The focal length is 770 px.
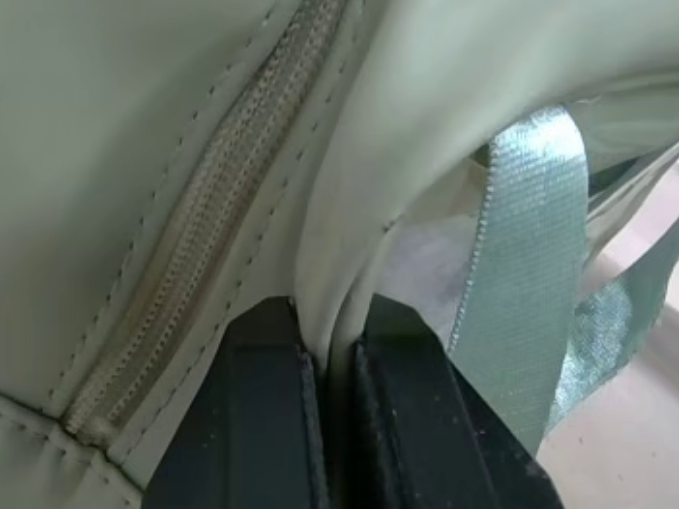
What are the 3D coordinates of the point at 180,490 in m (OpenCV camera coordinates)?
(-0.013, 0.020, 0.061)

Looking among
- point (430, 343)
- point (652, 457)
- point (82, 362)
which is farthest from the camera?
point (652, 457)

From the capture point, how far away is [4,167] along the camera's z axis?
10.2 centimetres

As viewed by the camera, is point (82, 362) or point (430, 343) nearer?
point (430, 343)

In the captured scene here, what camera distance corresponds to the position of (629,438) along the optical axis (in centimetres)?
32.6

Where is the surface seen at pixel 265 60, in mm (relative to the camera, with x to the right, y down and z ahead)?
(-10, -25, 98)

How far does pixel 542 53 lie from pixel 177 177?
0.158ft

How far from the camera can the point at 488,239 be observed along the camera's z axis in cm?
9.9

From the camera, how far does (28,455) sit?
4.30 inches

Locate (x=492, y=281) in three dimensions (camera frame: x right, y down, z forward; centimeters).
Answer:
(2.0, 0.4, 10.2)

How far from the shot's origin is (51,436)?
108 millimetres

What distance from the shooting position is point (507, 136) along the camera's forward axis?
0.302 feet

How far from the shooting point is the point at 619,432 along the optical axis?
0.327m

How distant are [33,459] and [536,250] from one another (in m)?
0.078

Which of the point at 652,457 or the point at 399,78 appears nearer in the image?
the point at 399,78

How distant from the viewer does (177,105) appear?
0.100m

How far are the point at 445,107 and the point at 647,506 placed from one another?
25.8 centimetres

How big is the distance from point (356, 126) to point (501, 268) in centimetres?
2.9

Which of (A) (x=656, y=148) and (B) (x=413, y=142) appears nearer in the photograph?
(B) (x=413, y=142)

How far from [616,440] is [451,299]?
24.6cm

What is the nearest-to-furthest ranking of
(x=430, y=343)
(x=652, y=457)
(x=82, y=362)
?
(x=430, y=343) < (x=82, y=362) < (x=652, y=457)

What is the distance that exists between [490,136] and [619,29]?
2.8 cm

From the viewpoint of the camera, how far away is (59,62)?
0.325 ft
